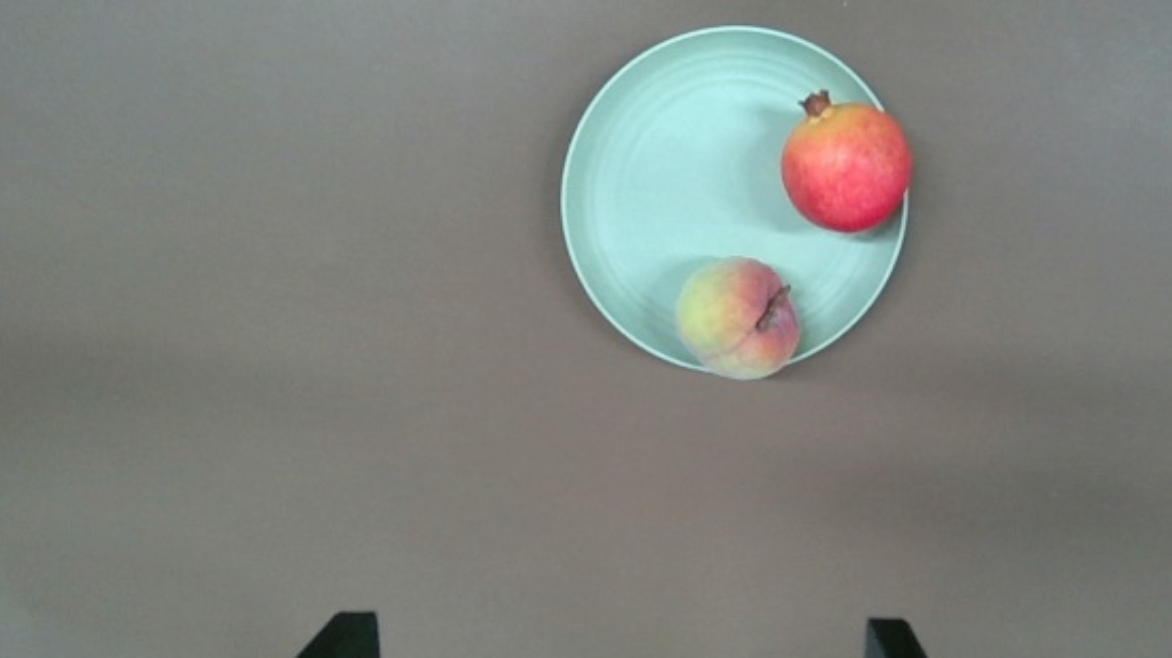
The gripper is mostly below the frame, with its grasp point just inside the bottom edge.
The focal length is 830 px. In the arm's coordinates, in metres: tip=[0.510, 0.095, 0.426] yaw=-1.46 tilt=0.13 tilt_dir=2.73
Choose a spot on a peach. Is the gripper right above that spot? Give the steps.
Peach: pixel (734, 311)
Where the gripper would land: (698, 302)
Error right in the image ≈ 0.022 m
Error up in the image ≈ -0.005 m
Image right, in the arm's axes = (cos(yaw), sin(yaw)) = (cos(-1.46), sin(-1.46)) = (0.111, -0.994)
Image up, in the arm's axes = (-sin(yaw), cos(yaw)) = (0.994, 0.111)
Move = error right × image right + error up × image up = 0.022 × (0.111, -0.994) + (-0.005) × (0.994, 0.111) = (-0.003, -0.022) m
Goal = tip + move = (0.510, 0.095) + (-0.003, -0.022) = (0.507, 0.073) m
Length of the move = √((-0.003)² + (-0.022)²) = 0.022 m
Lined up (within 0.02 m)? 0.022 ≥ 0.02, so no
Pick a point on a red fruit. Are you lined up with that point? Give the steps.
Red fruit: pixel (847, 156)
Where the gripper would land: (698, 302)
Error right in the image ≈ 0.086 m
Error up in the image ≈ 0.087 m
Image right, in the arm's axes = (cos(yaw), sin(yaw)) = (cos(-1.46), sin(-1.46)) = (0.111, -0.994)
Image up, in the arm's axes = (-sin(yaw), cos(yaw)) = (0.994, 0.111)
Move = error right × image right + error up × image up = 0.086 × (0.111, -0.994) + 0.087 × (0.994, 0.111) = (0.096, -0.076) m
Goal = tip + move = (0.510, 0.095) + (0.096, -0.076) = (0.606, 0.019) m
Length of the move = √(0.096² + (-0.076)²) = 0.122 m
Lined up (within 0.02 m)? 0.122 ≥ 0.02, so no
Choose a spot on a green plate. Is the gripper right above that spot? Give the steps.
Green plate: pixel (672, 188)
Where the gripper would land: (698, 302)
Error right in the image ≈ -0.020 m
Error up in the image ≈ 0.066 m
Image right, in the arm's axes = (cos(yaw), sin(yaw)) = (cos(-1.46), sin(-1.46)) = (0.111, -0.994)
Image up, in the arm's axes = (-sin(yaw), cos(yaw)) = (0.994, 0.111)
Move = error right × image right + error up × image up = -0.020 × (0.111, -0.994) + 0.066 × (0.994, 0.111) = (0.063, 0.027) m
Goal = tip + move = (0.510, 0.095) + (0.063, 0.027) = (0.573, 0.122) m
Length of the move = √(0.063² + 0.027²) = 0.069 m
Lined up (within 0.02 m)? 0.069 ≥ 0.02, so no
